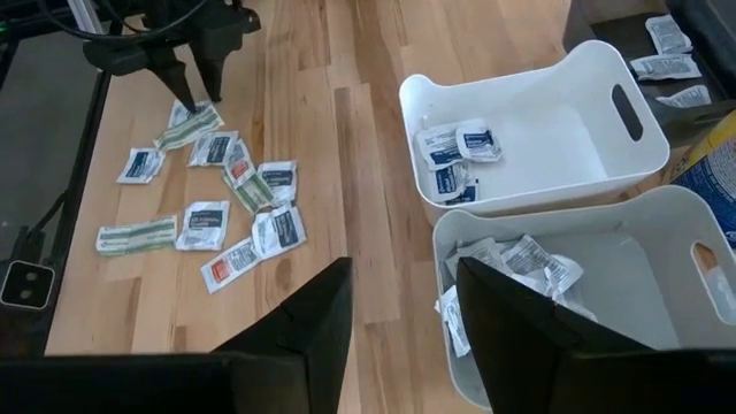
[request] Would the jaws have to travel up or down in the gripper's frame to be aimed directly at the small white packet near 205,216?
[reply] Down.
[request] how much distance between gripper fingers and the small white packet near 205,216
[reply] About 353mm.
